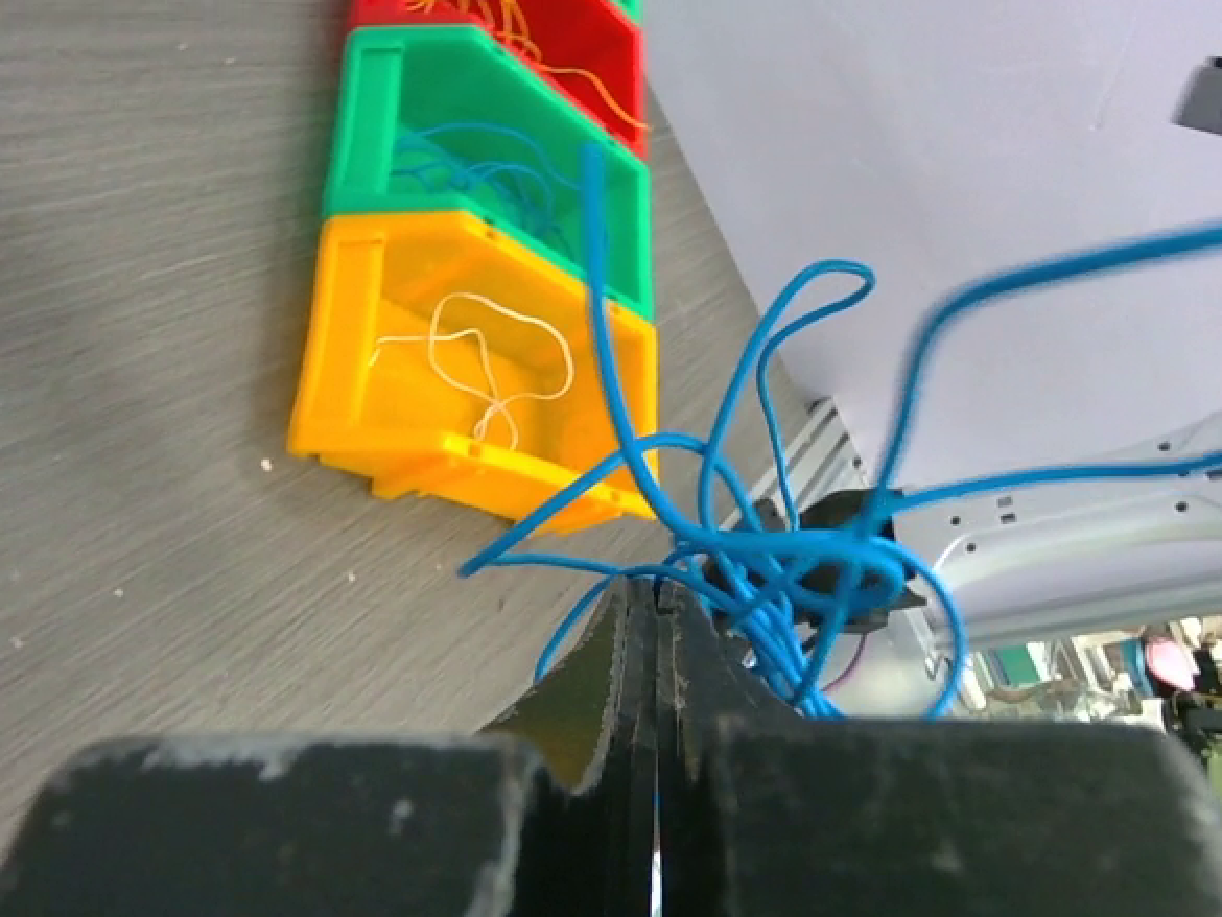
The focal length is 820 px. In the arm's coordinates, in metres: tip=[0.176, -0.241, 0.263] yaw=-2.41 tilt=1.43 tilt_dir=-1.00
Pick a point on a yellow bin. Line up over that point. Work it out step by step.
Yellow bin: at (429, 303)
Spot straight below the gripper: (130, 754)
Error right in the image ~ 0.068 m
Error up in the image ~ 0.233 m
Image right, in the arm's axes = (cos(yaw), sin(yaw)) = (cos(-2.41), sin(-2.41)) = (-0.744, -0.668)
Image up, in the arm's axes = (-sin(yaw), cos(yaw)) = (0.668, -0.744)
Move = error right * image right + error up * image up = 0.068 * (-0.744, -0.668) + 0.233 * (0.668, -0.744) = (0.105, -0.219) m
New position = tip + move = (0.176, -0.241) + (0.105, -0.219) = (0.281, -0.460) m
Distance to move = sqrt(0.105**2 + (-0.219)**2) = 0.243 m
Lined up before moving (within 0.02 m)? 0.243 >= 0.02, so no
